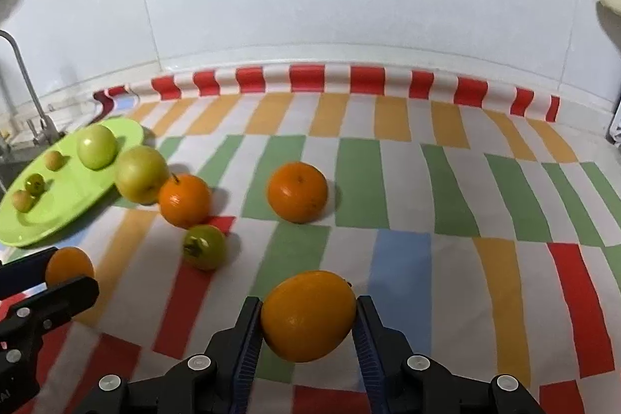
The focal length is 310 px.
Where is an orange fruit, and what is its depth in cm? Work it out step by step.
Pixel: (310, 311)
Endpoints: (264, 338), (353, 293)
Size in pixels = sqrt((353 - 264)**2 + (338 - 293)**2) = 100 px
True size ~ 3.5 cm
Distance = focal length * true size / size in pixels = 310 * 3.5 / 100 = 10.8 cm
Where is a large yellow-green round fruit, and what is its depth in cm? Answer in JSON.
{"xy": [141, 170], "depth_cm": 21.5}
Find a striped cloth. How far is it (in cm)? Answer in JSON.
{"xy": [479, 221], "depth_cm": 20.7}
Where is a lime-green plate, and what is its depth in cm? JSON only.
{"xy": [74, 188], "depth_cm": 26.5}
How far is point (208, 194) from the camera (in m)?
0.214
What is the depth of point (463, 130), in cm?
29.8
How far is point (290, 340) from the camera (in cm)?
9.8
